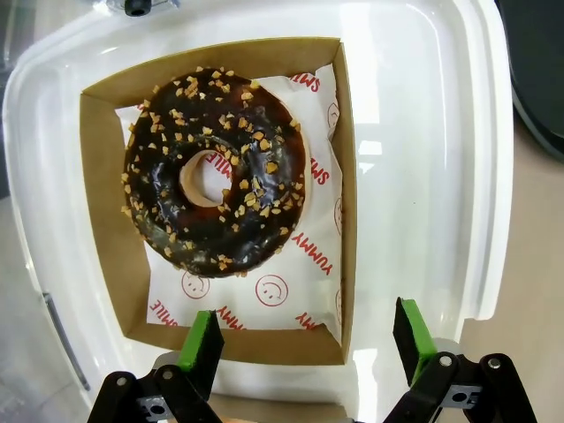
[INFO] the surface at column 139, row 374 or the box located at column 103, row 230 farther away: The surface at column 139, row 374
[INFO] farther target (the surface at column 269, row 18, the donut located at column 216, row 172): The donut located at column 216, row 172
[INFO] the surface at column 375, row 207 camera depth: 15 cm
[INFO] estimated depth of the surface at column 359, row 41: 13 cm
